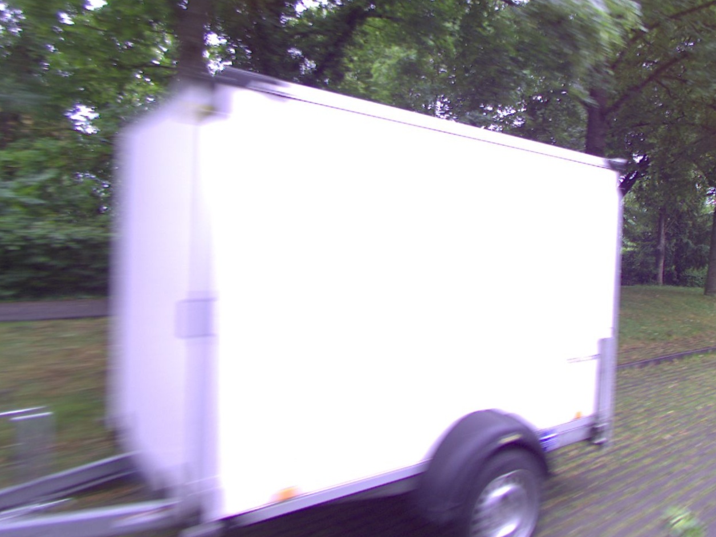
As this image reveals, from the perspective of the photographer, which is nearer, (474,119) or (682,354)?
(474,119)

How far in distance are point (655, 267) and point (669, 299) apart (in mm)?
23463

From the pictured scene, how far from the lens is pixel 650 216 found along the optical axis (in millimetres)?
30311

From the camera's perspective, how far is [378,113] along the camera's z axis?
238cm

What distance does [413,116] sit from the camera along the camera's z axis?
8.12 ft

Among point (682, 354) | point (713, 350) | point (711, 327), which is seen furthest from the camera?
point (711, 327)

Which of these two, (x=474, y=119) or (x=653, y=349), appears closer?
(x=474, y=119)

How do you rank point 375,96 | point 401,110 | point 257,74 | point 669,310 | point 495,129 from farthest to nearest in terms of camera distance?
point 669,310, point 495,129, point 401,110, point 375,96, point 257,74

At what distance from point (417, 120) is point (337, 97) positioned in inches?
16.3

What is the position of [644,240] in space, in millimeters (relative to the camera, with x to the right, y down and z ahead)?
(18118, -1709, 34054)

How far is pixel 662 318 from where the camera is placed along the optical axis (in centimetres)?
967

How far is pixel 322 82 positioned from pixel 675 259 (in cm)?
3727

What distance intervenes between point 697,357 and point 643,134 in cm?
903

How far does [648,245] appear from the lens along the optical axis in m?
32.6

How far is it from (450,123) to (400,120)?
10.3 inches

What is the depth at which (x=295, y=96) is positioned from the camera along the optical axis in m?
2.16

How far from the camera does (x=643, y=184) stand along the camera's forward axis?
2759 centimetres

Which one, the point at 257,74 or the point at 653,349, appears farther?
the point at 653,349

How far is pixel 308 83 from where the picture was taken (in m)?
2.18

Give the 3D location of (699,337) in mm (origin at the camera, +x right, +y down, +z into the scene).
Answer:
(5607, 1104, 8772)

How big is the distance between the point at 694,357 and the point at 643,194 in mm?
23586

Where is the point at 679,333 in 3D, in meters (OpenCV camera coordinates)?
(5.40, 1.05, 9.00)

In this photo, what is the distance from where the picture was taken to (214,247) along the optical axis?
6.64 feet
